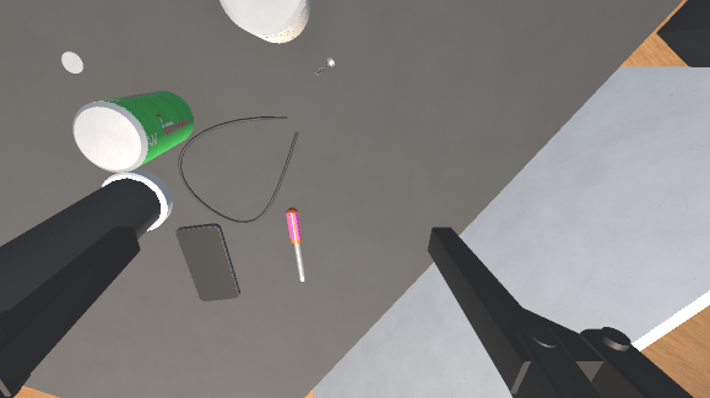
**Give the lateral move that would center the gripper on the phone.**
Left: 153 mm

**What vertical offset, in the gripper frame, lies between the coin and the gripper's approach axis?**
Up: 52 mm

**How far to the left or right of where the gripper is pointing is the coin?**
Left: 276 mm

**Gripper needs to face the can @ (x=266, y=1). What's the shift across and up/down?**
Left: 27 mm; up: 100 mm

**Determine if the bolt is positioned left of the end effector.**
No

**How far left or right should I steer the arm to line up with the can @ (x=131, y=129)?**
Left: 152 mm

**how much further forward from fingertips to the can @ (x=266, y=1)**
188 mm

